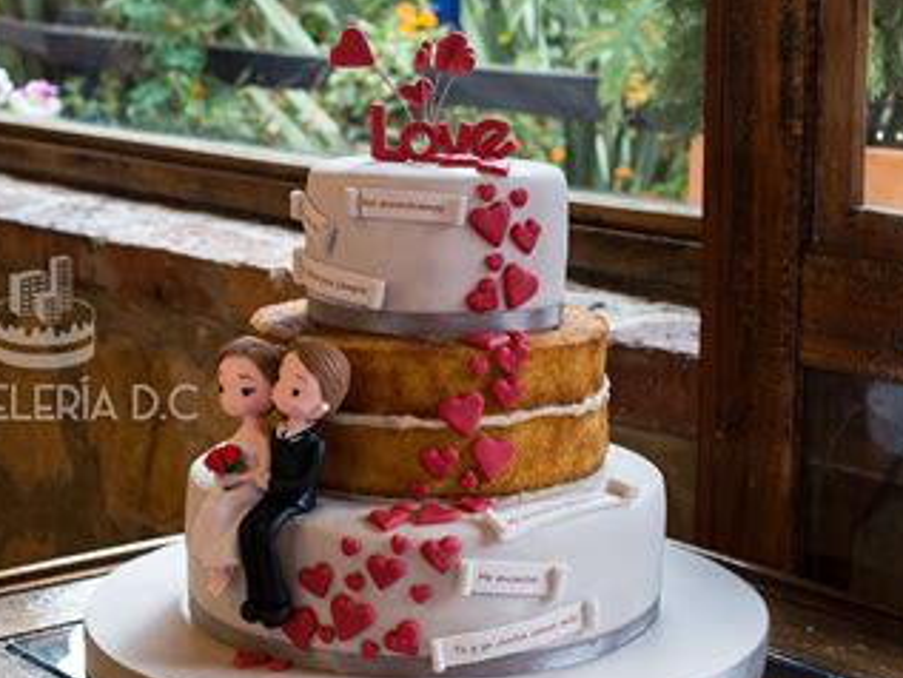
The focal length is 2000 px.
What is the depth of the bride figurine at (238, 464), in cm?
131.4
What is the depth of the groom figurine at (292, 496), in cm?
129.0
